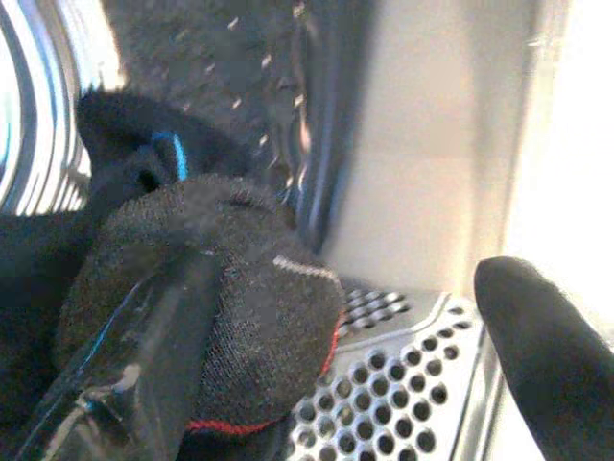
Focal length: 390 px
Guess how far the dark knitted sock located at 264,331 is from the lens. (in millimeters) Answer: 102 millimeters
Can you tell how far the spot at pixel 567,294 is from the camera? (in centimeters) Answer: 7 centimeters
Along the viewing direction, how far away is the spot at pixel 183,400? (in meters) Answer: 0.08 meters
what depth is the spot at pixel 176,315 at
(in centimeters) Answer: 7 centimeters
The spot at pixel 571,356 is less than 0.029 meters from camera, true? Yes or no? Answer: no
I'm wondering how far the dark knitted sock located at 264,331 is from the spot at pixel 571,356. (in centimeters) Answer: 7 centimeters
